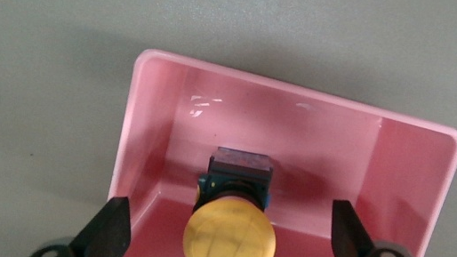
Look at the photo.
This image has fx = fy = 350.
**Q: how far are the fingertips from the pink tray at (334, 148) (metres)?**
0.083 meters

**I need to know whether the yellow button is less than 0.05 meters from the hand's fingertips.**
Yes

